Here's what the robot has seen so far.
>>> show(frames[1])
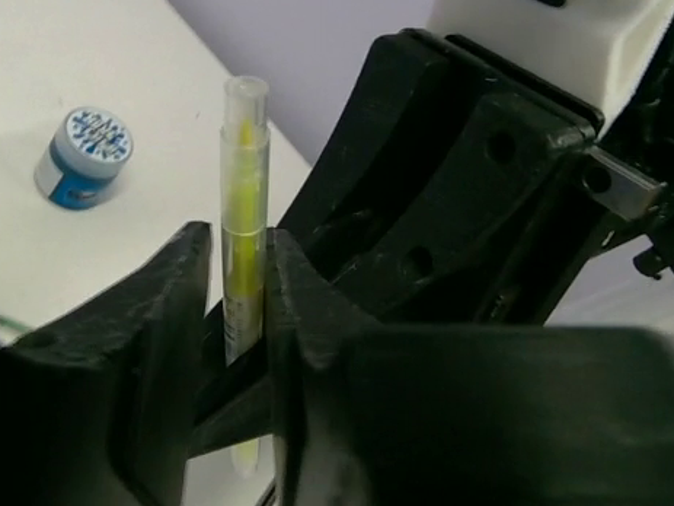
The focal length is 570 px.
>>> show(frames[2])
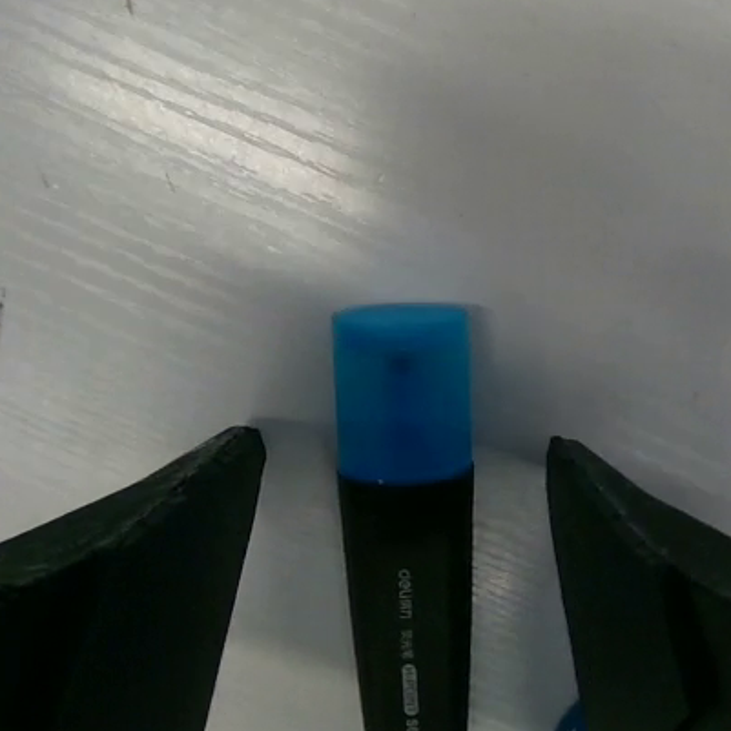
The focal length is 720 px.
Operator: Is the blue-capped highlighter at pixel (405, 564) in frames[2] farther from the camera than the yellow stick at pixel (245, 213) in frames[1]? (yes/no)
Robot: yes
